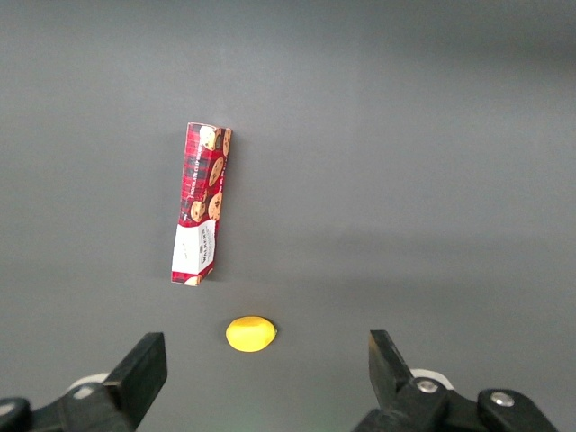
Prompt: Tell me the distance from the viewpoint to pixel (446, 292).
a: 32.9 centimeters
b: 200.0 centimeters
c: 60.1 centimeters
d: 109.6 centimeters
Response: c: 60.1 centimeters

Prompt: How far off is pixel (211, 332) from whoever took this picture?
a: 39.3 centimeters
b: 60.8 centimeters
Response: b: 60.8 centimeters

Prompt: Please report the distance between the lens and pixel (346, 372).
a: 167.0 centimeters
b: 63.0 centimeters
c: 38.7 centimeters
d: 102.6 centimeters
Response: b: 63.0 centimeters

Prompt: What's the depth to pixel (254, 80)?
a: 52.3 centimeters
b: 26.2 centimeters
c: 13.1 centimeters
Response: a: 52.3 centimeters

Prompt: If I'm looking through this camera, how far away is pixel (75, 247)?
a: 109.0 centimeters
b: 57.2 centimeters
Response: b: 57.2 centimeters

Prompt: What's the distance from my viewpoint to pixel (146, 354)?
a: 7.2 centimeters
b: 12.1 centimeters
c: 20.5 centimeters
d: 34.5 centimeters
Response: b: 12.1 centimeters

Prompt: how far away is pixel (41, 220) from the camera in this shot
a: 56.2 centimeters
b: 18.7 centimeters
c: 10.8 centimeters
d: 32.5 centimeters
Response: a: 56.2 centimeters

